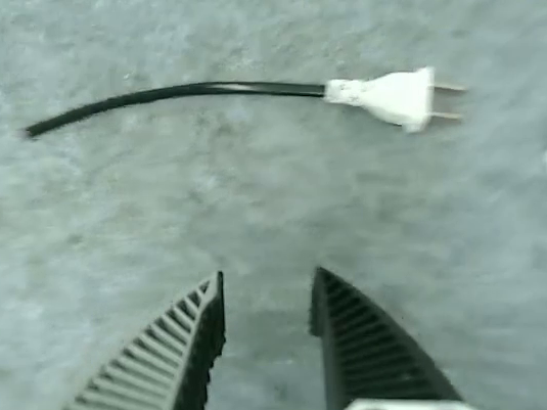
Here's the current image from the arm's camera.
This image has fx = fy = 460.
How far into the scene is the spot at (25, 222), counting from the camera?
Answer:
0.179m
How far off is the spot at (324, 152) from whoever took this picture?
Answer:
0.185m
What's the distance from my viewpoint to the spot at (395, 243)?
Answer:
0.172m
I'd like the distance from the camera to the spot at (306, 381).
Answer:
0.158m
Say how far the spot at (395, 243) is from the spot at (25, 222).
Answer:
0.142m
Where along the depth axis is the spot at (512, 53), counting from the camera?
Answer:
0.198m
Give me the depth of the spot at (76, 54).
Answer:
0.204m
Work out how far the spot at (164, 153) is from the camera's viewpoint.
Answer:
0.187m
